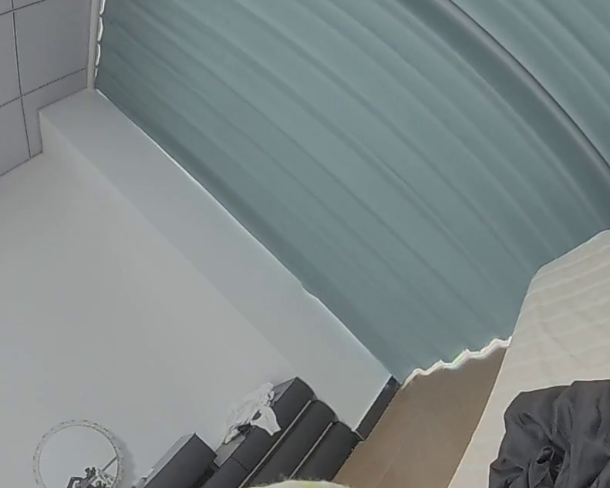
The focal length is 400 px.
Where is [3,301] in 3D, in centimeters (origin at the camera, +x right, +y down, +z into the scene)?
(-180.8, 29.7, 195.9)

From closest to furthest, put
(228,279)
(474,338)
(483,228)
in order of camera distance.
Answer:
(483,228) → (474,338) → (228,279)

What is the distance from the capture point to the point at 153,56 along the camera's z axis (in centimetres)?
213.3

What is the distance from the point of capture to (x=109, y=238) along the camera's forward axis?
244.3 cm

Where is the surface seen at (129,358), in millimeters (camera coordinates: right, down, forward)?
(-1034, 668, 2138)

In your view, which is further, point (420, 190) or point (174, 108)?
point (174, 108)

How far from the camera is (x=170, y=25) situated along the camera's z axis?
194.7 centimetres

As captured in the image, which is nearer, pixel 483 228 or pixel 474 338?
pixel 483 228

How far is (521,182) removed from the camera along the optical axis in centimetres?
146.4

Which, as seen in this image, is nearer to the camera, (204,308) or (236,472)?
(236,472)

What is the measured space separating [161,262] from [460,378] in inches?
73.40

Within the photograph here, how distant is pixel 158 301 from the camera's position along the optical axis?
2.386 meters

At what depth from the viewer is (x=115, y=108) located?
256.3 cm

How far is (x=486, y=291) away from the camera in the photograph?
5.917ft

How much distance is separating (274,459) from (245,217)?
145.0 cm

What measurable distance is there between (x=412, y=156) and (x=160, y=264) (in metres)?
1.611

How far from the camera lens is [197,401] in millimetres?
2190

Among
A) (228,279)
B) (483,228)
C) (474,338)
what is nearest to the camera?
(483,228)

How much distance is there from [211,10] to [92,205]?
59.71 inches

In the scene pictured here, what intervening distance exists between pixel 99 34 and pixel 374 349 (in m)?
2.679

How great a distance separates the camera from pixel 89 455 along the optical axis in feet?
5.820

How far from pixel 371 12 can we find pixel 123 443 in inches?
93.95

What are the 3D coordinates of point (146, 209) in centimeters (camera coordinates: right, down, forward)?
(-94.2, -22.9, 229.7)
